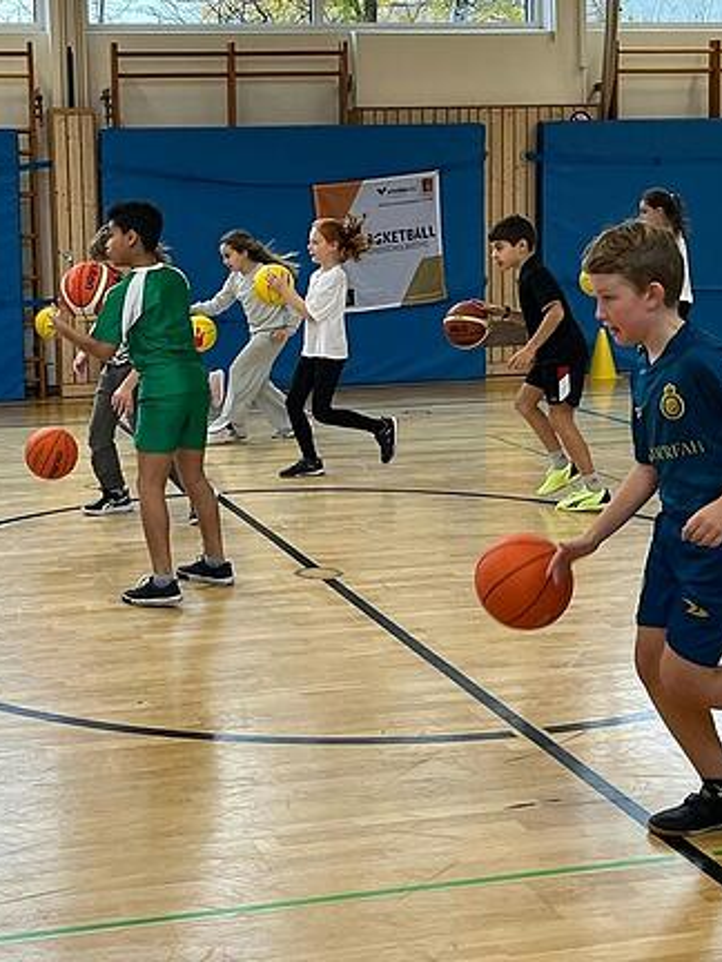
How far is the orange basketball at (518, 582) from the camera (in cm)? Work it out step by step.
Edge pixels: (473, 582), (574, 582)
True size ≈ 30.2 cm
Size in pixels = 574 − 473 = 101 px
Focal length ≈ 1750 px
Distance from the camera = focal length × true size ÷ size in pixels = 1750 × 30.2 ÷ 101 = 523.3 cm
